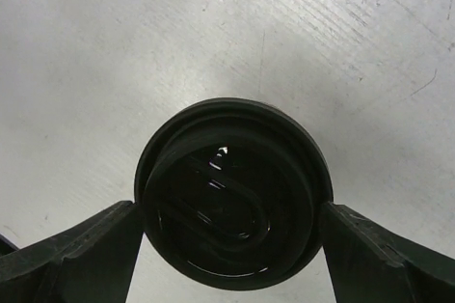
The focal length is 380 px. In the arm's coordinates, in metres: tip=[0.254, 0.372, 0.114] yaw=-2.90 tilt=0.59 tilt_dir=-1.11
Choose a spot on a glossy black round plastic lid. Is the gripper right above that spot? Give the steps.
Glossy black round plastic lid: at (231, 180)
Spot straight below the gripper: (225, 186)
Error right in the image ≈ 0.002 m
Error up in the image ≈ 0.001 m
Image right, in the arm's axes = (cos(yaw), sin(yaw)) = (cos(-2.90), sin(-2.90)) = (-0.971, -0.239)
Image up, in the arm's axes = (-sin(yaw), cos(yaw)) = (0.239, -0.971)
Move = error right × image right + error up × image up = 0.002 × (-0.971, -0.239) + 0.001 × (0.239, -0.971) = (-0.002, -0.001) m
New position = tip + move = (0.254, 0.372) + (-0.002, -0.001) = (0.252, 0.371) m
Distance to move = √((-0.002)² + (-0.001)²) = 0.002 m
Lined up (within 0.02 m)? 0.002 < 0.02, so yes
